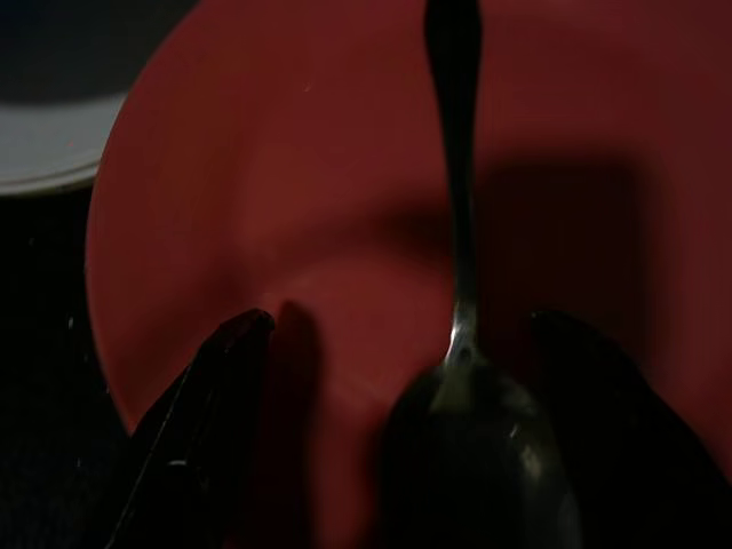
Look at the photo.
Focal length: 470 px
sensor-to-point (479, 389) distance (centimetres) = 10.0
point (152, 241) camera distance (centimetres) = 11.5
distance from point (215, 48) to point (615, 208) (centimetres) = 11.6
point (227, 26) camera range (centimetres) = 13.1
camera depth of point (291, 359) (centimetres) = 11.5
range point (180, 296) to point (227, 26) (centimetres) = 7.8
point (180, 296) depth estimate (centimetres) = 11.4
